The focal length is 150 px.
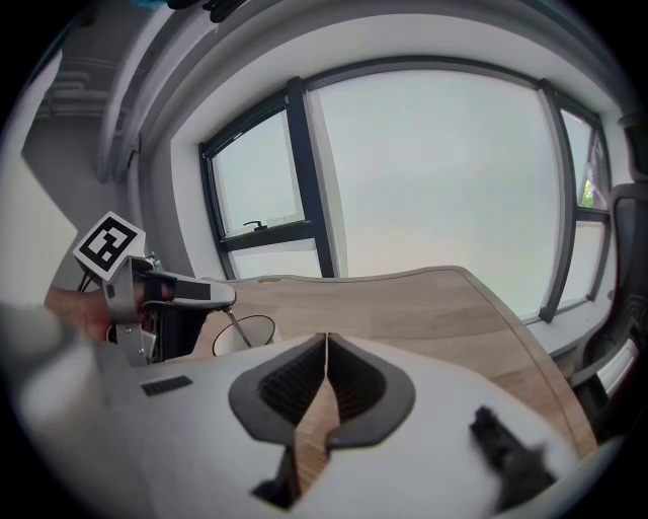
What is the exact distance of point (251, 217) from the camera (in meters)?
1.035

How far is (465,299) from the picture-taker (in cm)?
26.1

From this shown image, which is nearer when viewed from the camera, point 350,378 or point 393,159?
point 350,378

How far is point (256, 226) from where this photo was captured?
1022mm

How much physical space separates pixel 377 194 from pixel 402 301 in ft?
2.024

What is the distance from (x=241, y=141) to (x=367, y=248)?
3.769 ft

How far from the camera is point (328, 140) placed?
0.722 m

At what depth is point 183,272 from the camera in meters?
0.981

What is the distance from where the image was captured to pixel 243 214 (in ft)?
3.443

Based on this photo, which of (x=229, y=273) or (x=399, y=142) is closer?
(x=399, y=142)

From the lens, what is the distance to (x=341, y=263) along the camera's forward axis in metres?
0.903

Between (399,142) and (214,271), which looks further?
(214,271)

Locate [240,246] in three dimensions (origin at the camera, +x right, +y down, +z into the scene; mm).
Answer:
(-670, -95, 1099)

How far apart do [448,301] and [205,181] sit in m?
1.595

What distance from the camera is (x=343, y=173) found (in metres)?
0.762

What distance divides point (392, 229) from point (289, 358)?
32.28 inches

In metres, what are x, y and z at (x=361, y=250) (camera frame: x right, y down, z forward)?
(0.204, -0.047, 0.864)

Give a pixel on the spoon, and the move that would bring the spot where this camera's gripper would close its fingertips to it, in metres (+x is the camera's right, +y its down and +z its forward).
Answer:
(238,327), offset (-0.106, 0.035, 0.065)
